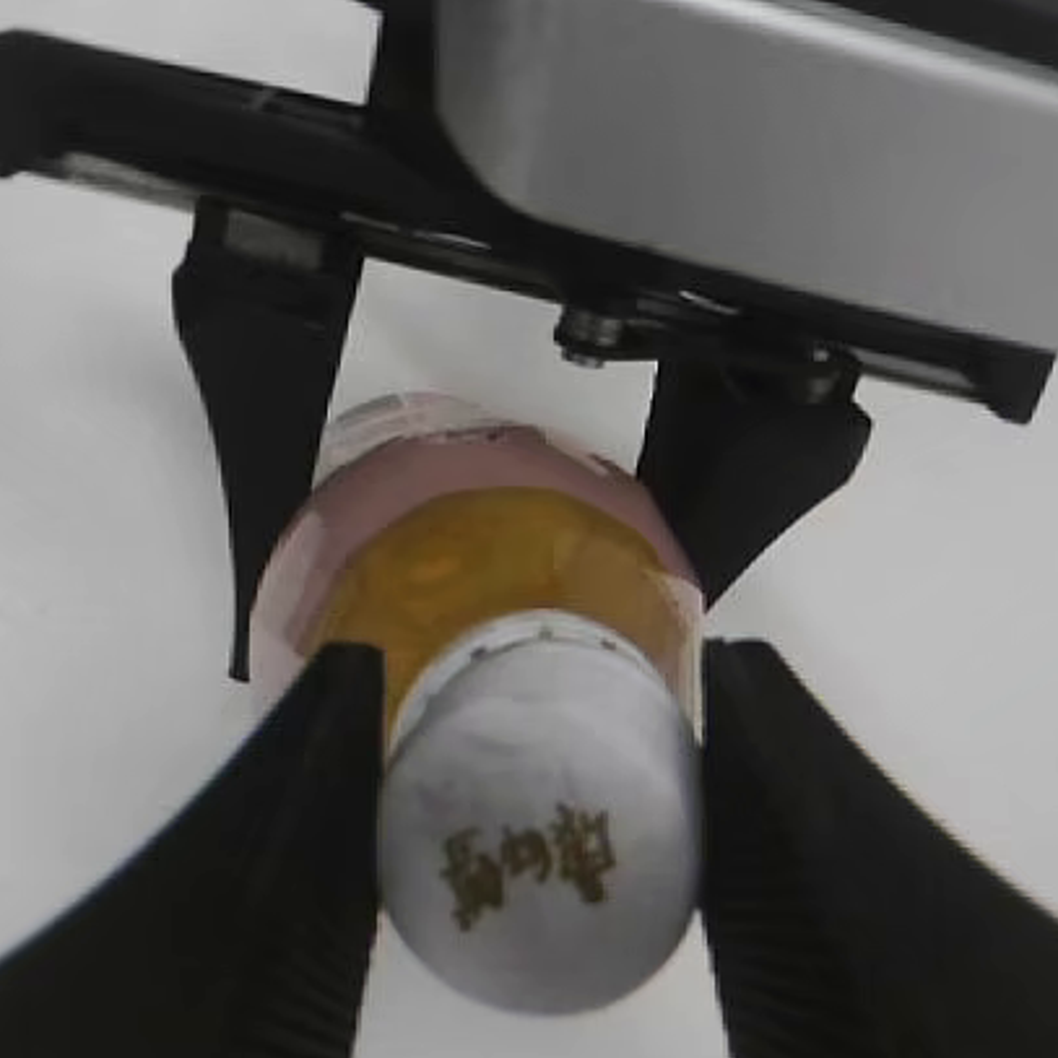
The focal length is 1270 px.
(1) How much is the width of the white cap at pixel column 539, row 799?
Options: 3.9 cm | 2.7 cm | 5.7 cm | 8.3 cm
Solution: 2.7 cm
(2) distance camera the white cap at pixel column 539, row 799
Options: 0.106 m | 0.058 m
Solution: 0.106 m
